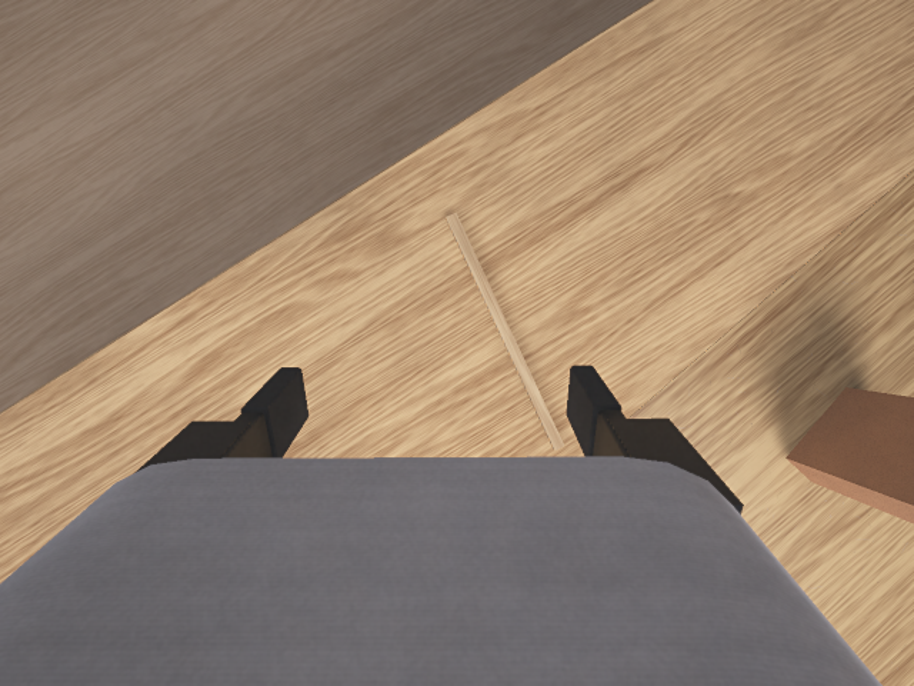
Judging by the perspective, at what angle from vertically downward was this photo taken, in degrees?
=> 5 deg
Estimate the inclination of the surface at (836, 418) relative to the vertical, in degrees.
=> 0 deg
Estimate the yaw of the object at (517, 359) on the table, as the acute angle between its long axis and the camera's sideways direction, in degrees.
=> 65 deg
